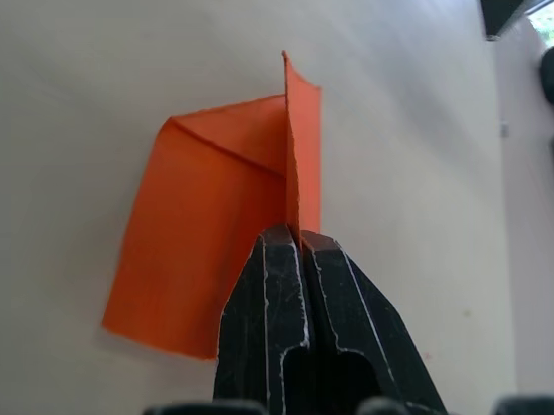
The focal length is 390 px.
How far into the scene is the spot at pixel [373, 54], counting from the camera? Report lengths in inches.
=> Around 10.6 inches.
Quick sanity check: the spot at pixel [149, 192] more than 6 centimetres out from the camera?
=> Yes.
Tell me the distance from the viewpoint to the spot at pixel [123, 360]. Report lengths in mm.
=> Around 107 millimetres.
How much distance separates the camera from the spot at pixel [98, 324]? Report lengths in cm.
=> Around 10.6 centimetres.
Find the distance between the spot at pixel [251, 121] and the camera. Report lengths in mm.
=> Around 153 millimetres.
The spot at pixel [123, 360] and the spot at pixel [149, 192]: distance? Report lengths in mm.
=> Around 49 millimetres.
